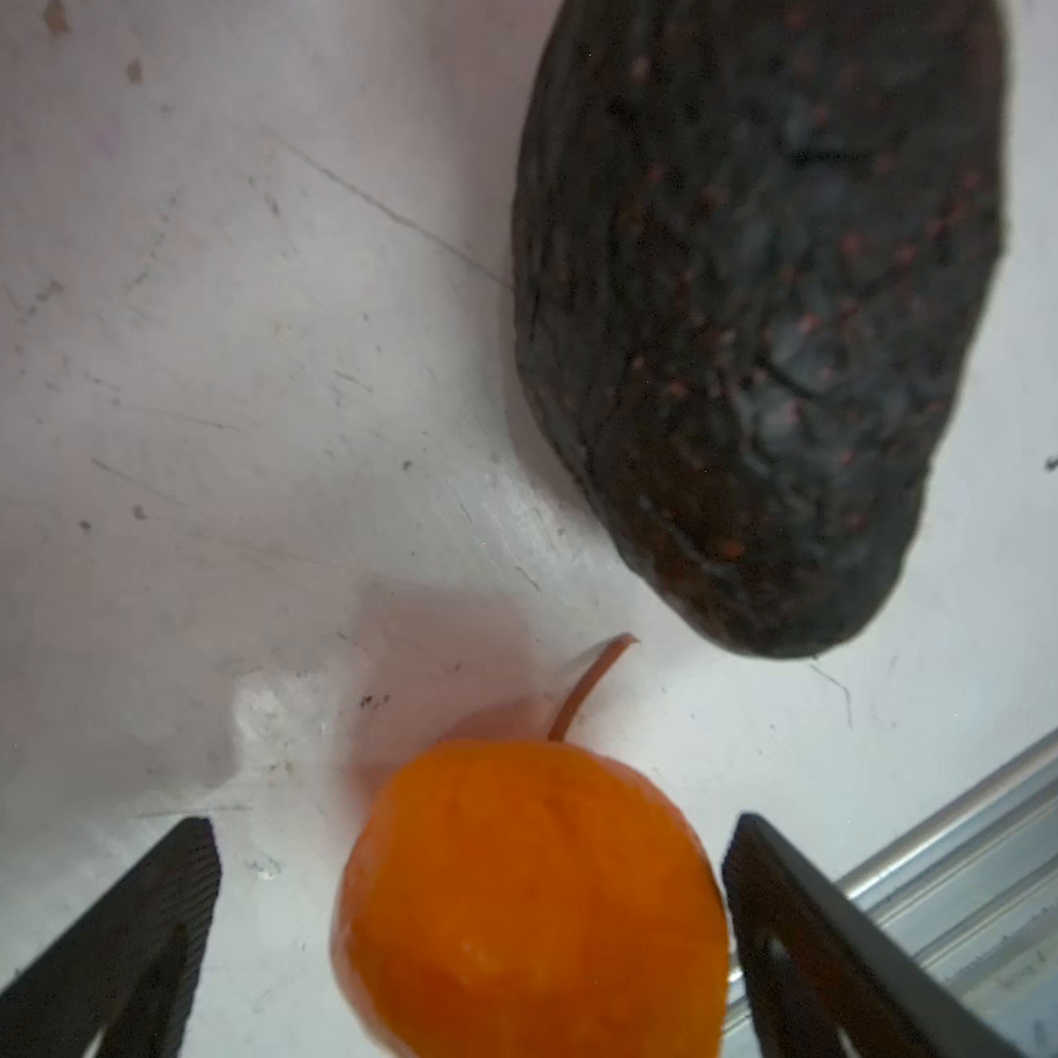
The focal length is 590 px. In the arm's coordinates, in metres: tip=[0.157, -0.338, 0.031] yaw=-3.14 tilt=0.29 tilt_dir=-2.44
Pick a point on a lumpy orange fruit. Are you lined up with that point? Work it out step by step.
Lumpy orange fruit: at (531, 923)
Going straight down, the gripper lands at: (457, 863)
Gap right in the picture ≈ 0.006 m
Gap up in the picture ≈ 0.006 m, after correcting for the viewing angle (in raw pixels, the point is below the landing spot)
Picture right, in the arm's axes = (cos(yaw), sin(yaw)) = (cos(-3.14), sin(-3.14)) = (-1.000, -0.002)
Picture up, in the arm's axes = (-sin(yaw), cos(yaw)) = (0.002, -1.000)
Move = gap right × picture right + gap up × picture up = 0.006 × (-1.000, -0.002) + 0.006 × (0.002, -1.000) = (-0.006, -0.006) m
New position = tip + move = (0.157, -0.338) + (-0.006, -0.006) = (0.151, -0.344) m
Distance to move = √((-0.006)² + (-0.006)²) = 0.008 m
Lined up (within 0.02 m)? 0.008 < 0.02, so yes
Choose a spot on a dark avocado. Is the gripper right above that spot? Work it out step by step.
Dark avocado: at (760, 211)
Going straight down, the gripper lands at: (457, 863)
Gap right in the picture ≈ 0.024 m
Gap up in the picture ≈ 0.086 m
Picture right, in the arm's axes = (cos(yaw), sin(yaw)) = (cos(-3.14), sin(-3.14)) = (-1.000, -0.002)
Picture up, in the arm's axes = (-sin(yaw), cos(yaw)) = (0.002, -1.000)
Move = gap right × picture right + gap up × picture up = 0.024 × (-1.000, -0.002) + 0.086 × (0.002, -1.000) = (-0.024, -0.086) m
New position = tip + move = (0.157, -0.338) + (-0.024, -0.086) = (0.133, -0.424) m
Distance to move = √((-0.024)² + (-0.086)²) = 0.089 m
Lined up (within 0.02 m)? 0.089 ≥ 0.02, so no
